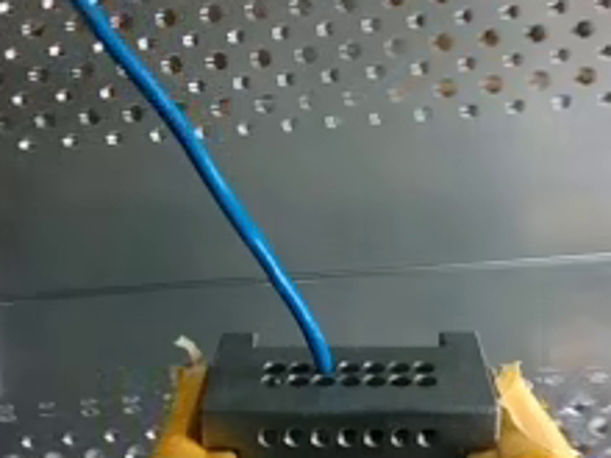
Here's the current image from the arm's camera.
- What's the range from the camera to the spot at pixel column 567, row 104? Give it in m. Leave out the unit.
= 0.370
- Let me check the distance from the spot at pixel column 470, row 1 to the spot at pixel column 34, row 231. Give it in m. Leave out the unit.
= 0.222
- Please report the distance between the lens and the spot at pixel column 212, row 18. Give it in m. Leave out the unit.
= 0.380
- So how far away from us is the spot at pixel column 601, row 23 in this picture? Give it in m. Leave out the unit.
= 0.364
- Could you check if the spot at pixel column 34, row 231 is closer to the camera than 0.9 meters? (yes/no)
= Yes
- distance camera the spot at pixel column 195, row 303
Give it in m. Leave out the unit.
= 0.390
